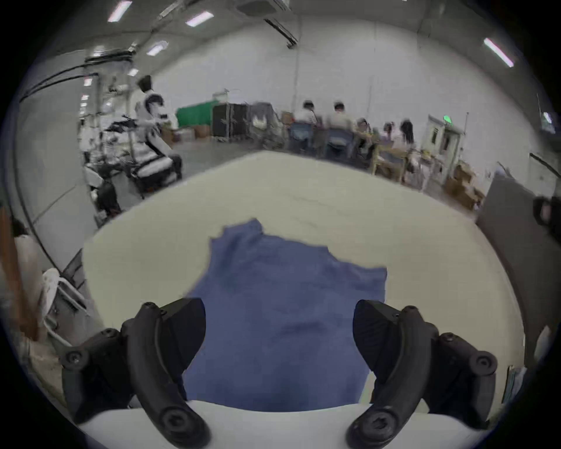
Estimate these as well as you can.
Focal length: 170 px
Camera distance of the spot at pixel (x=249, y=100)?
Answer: 5.45 meters
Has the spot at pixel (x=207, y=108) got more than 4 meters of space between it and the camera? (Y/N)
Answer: Y
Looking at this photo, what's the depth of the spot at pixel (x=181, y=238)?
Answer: 0.42 meters
